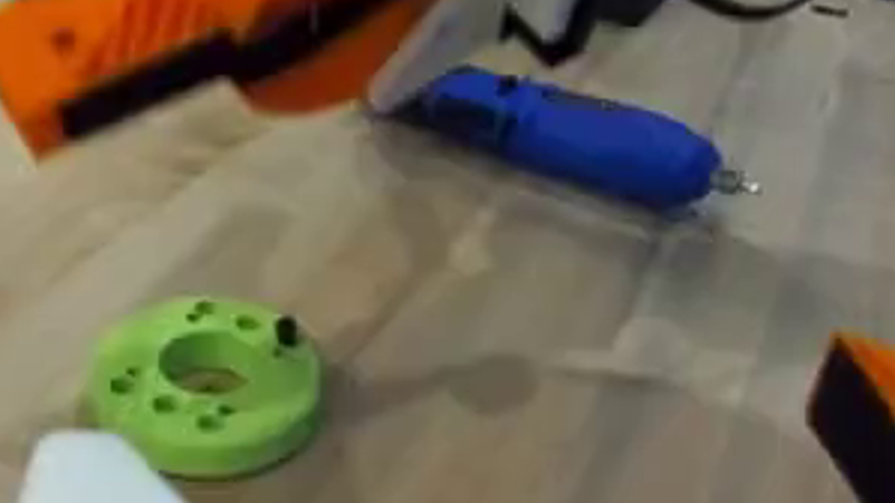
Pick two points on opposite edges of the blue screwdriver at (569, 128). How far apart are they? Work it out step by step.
Actual size ≈ 4.6 cm
Opposite edges: (552, 179), (581, 94)
Size in pixels = √((581 - 552)² + (179 - 94)²) = 90 px
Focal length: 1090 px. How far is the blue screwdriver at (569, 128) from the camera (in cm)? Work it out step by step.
Distance = focal length × actual size / size in pixels = 1090 × 4.6 / 90 = 55.7 cm
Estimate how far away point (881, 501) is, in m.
0.179
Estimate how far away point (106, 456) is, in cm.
15.0
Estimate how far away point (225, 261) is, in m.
0.507
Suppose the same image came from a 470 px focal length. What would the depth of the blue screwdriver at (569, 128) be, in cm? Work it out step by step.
Distance = focal length × actual size / size in pixels = 470 × 4.6 / 90 = 24.0 cm
